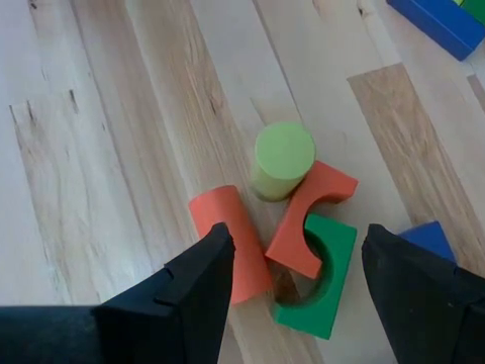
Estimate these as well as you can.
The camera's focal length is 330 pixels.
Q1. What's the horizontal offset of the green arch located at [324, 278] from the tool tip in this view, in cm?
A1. right: 2.2

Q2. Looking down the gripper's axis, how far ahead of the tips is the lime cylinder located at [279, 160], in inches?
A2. 2.1

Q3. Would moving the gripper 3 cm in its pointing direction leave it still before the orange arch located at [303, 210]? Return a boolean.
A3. True

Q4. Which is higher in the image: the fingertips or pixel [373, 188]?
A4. Pixel [373, 188]

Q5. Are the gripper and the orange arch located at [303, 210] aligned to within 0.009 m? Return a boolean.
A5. False

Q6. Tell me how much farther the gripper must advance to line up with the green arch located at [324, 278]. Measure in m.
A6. 0.057

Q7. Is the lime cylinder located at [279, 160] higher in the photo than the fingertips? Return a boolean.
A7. True

